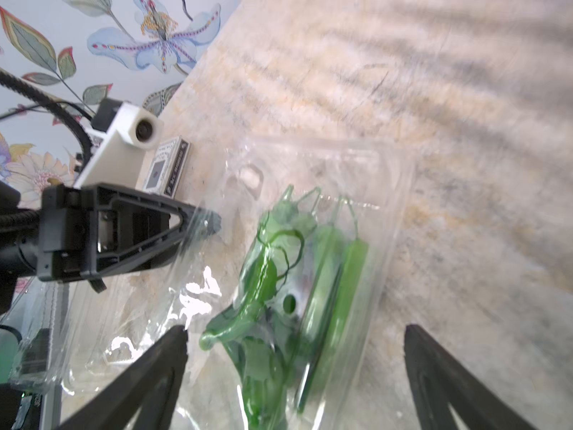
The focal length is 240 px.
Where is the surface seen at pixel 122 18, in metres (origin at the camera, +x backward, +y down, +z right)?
(-0.413, -0.318, -0.284)

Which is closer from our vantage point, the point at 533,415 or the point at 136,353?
the point at 533,415

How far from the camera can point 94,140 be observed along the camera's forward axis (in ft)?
0.74

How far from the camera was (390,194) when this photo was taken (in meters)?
0.17

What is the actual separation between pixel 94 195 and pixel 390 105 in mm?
238

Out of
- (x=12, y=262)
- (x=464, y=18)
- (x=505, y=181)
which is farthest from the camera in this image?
(x=12, y=262)

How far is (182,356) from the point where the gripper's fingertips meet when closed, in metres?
0.04

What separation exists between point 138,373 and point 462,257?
159 millimetres

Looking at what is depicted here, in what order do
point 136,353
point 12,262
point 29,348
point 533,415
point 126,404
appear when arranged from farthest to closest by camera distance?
1. point 29,348
2. point 136,353
3. point 12,262
4. point 533,415
5. point 126,404

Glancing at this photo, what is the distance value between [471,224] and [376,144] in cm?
8.6

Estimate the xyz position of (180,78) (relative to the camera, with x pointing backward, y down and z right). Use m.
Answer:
(-0.506, -0.269, -0.223)

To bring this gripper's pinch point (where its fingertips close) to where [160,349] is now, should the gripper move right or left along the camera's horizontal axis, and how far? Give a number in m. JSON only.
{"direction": "left", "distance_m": 0.045}

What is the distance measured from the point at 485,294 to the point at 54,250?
26.9cm

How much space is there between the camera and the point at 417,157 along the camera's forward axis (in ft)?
0.55

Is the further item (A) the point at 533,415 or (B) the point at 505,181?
(B) the point at 505,181

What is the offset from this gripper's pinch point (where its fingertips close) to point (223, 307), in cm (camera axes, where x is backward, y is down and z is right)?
(-12.8, 3.1, -6.1)

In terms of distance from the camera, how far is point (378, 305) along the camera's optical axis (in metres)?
0.15

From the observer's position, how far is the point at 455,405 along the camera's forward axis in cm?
6.8

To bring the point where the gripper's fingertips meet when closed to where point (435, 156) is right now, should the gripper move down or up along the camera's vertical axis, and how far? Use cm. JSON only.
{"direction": "up", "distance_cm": 8.5}

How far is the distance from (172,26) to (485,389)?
0.60 m

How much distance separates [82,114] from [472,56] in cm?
61.4

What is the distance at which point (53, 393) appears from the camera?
352 mm

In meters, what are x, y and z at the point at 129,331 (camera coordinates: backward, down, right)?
(-0.298, 0.129, -0.186)

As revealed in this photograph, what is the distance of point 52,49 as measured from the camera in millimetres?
400

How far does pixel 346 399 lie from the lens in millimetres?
148

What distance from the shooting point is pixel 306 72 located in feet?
0.88

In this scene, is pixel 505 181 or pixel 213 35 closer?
pixel 505 181
